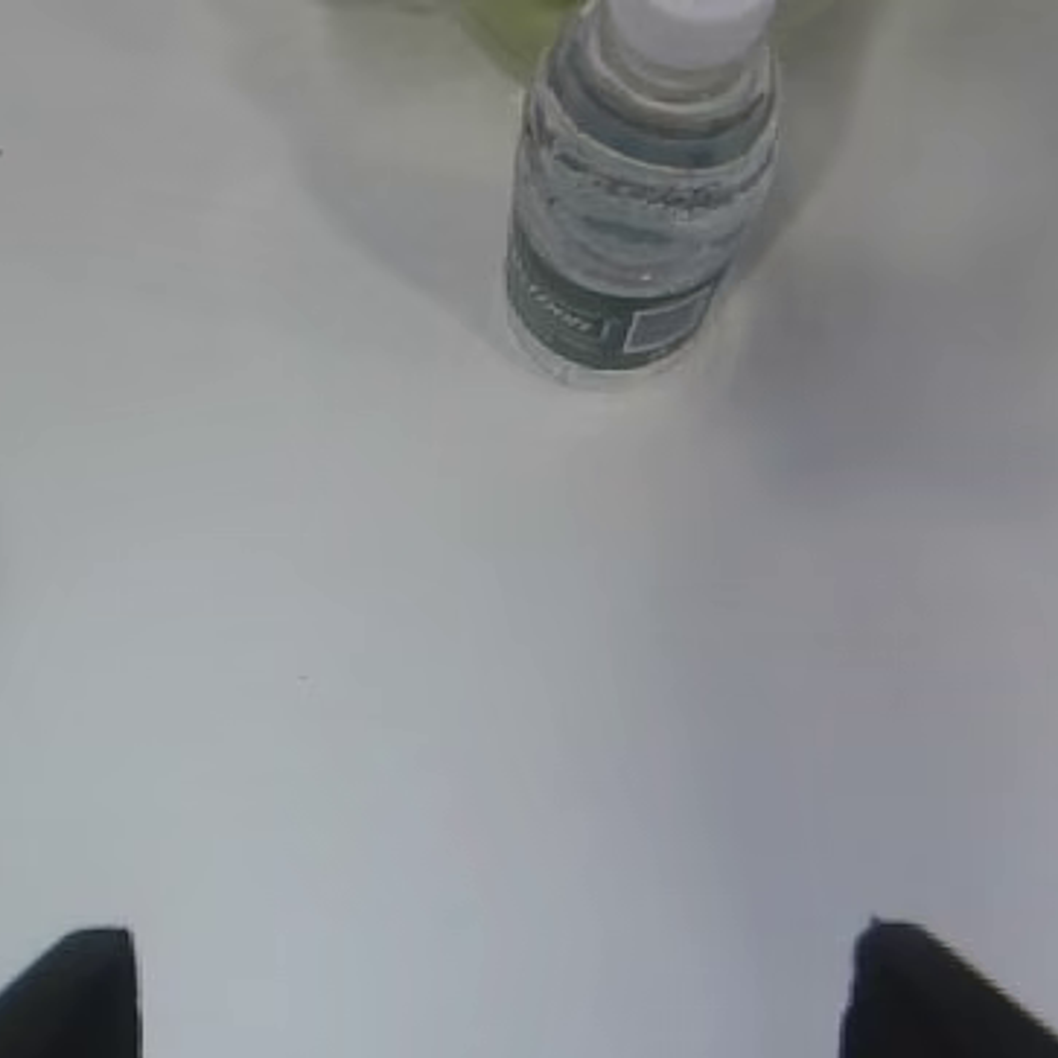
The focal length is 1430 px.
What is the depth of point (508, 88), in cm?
44.3
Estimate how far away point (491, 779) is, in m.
0.414
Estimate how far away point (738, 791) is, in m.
0.413
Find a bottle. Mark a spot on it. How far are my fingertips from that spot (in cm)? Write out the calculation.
Where the fingertips would meet: at (491, 1032), depth ~ 12.0 cm
Bottle: at (651, 109), depth ~ 28.9 cm
Forward = object depth - fingertip depth = 28.9 - 12.0 = 16.9 cm
Right of the fingertips ~ 3.5 cm
Down from the fingertips ~ -14.1 cm
Distance = sqrt(forward**2 + right**2 + down**2) = sqrt(16.9**2 + 3.5**2 + (-14.1)**2) = 22.3 cm
